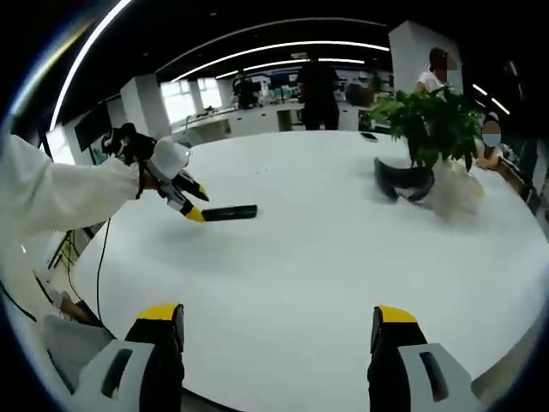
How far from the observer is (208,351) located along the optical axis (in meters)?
0.193

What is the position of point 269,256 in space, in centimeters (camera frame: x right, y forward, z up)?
(-1.1, 32.0, -6.6)

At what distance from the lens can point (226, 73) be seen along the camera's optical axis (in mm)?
3522

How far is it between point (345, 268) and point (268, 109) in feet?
8.207

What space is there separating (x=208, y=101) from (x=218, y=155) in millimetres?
4127

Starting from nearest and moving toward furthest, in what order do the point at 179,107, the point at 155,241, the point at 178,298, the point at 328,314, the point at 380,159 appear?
the point at 328,314
the point at 178,298
the point at 155,241
the point at 380,159
the point at 179,107

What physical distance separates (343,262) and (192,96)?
4.776 metres

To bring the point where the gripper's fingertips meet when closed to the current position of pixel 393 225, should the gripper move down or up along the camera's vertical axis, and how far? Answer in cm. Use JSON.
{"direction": "up", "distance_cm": 4.2}

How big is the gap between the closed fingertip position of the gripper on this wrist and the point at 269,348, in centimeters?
13.6

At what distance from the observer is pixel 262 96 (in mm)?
3079

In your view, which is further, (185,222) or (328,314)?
(185,222)

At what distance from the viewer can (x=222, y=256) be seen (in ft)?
1.088

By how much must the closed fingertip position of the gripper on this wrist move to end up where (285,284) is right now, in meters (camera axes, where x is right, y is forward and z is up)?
(0.003, 0.144, -0.048)

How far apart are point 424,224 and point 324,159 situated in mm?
406

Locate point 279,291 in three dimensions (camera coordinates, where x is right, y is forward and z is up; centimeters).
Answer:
(0.5, 26.3, -11.1)

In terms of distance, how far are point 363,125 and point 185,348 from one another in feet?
8.871

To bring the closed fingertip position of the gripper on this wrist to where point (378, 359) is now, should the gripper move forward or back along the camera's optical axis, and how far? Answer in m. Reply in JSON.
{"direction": "back", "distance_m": 0.073}

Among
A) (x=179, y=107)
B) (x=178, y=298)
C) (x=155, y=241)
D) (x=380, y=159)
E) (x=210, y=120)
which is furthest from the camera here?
(x=179, y=107)

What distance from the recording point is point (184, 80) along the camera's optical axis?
9.745ft

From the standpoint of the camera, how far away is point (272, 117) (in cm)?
223.8

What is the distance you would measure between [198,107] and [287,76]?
2279mm

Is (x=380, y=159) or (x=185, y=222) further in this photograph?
(x=380, y=159)

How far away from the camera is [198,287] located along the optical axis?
281 mm

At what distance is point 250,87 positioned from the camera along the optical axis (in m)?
2.692

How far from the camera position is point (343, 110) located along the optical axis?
197.4 cm

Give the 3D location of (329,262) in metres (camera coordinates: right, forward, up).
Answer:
(0.091, 0.292, -0.073)

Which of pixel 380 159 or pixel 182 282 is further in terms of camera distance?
pixel 380 159
